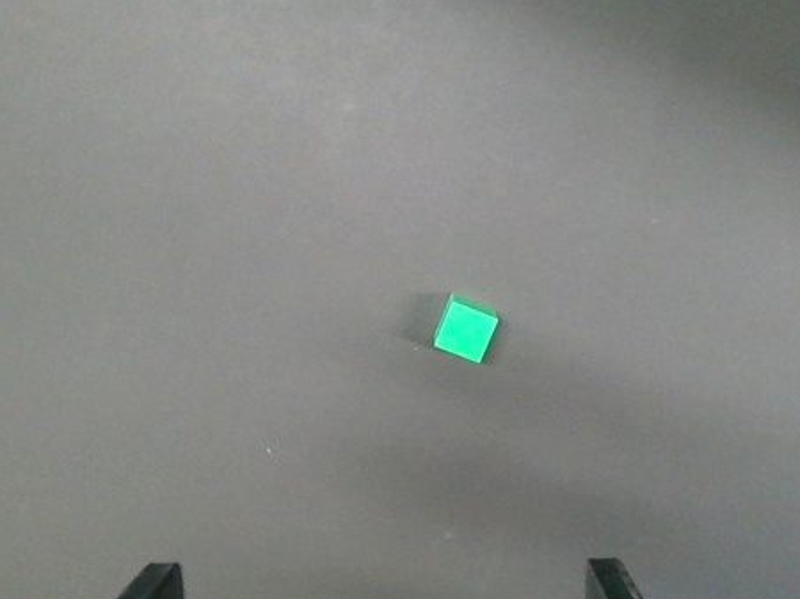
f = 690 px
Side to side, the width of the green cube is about 38 mm.
